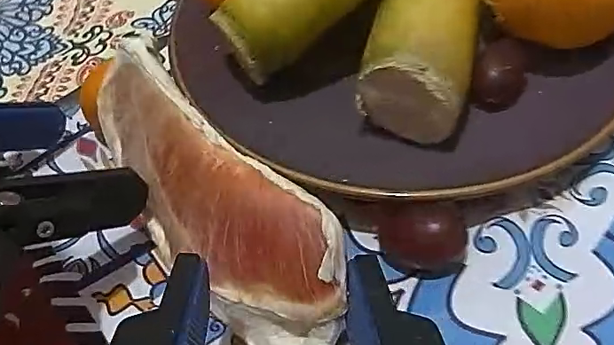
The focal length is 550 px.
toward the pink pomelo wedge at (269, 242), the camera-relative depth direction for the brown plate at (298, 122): closer
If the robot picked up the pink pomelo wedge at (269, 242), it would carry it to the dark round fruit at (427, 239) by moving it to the right in the frame.
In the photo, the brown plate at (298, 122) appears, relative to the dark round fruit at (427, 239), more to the left.
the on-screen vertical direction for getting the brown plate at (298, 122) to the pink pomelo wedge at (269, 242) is down
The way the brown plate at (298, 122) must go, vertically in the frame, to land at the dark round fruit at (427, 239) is down.
